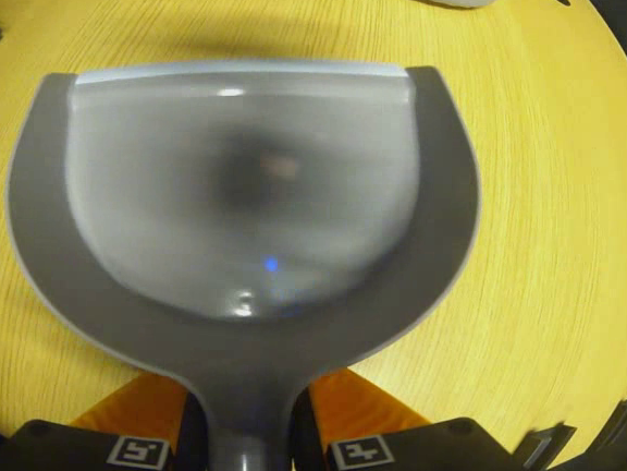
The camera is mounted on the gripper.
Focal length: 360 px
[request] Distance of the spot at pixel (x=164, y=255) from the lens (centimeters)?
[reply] Approx. 14.5 cm
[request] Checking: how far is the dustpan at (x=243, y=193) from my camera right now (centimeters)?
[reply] Approx. 15.5 cm
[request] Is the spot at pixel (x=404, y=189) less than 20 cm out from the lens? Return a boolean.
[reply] True
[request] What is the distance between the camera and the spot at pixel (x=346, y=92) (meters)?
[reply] Approx. 0.165 m
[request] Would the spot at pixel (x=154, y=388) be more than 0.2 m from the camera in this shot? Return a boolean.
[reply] False
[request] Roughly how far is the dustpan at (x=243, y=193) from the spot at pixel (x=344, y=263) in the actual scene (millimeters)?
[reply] Approx. 59 mm
